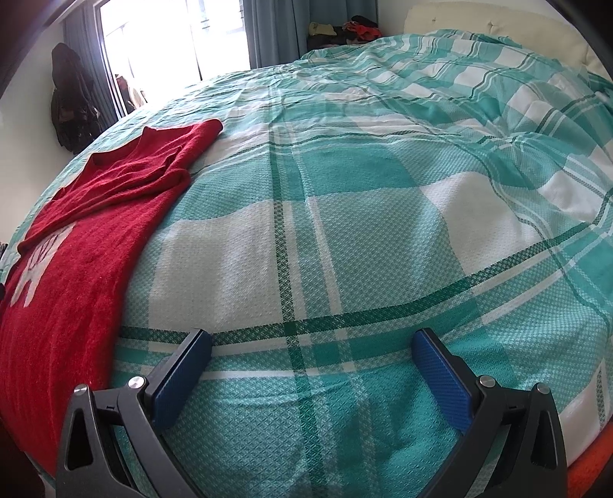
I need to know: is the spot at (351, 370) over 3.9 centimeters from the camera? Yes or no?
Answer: Yes.
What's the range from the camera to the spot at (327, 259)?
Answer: 10.5 centimeters or so.
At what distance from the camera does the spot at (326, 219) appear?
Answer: 12.2 centimeters from the camera.
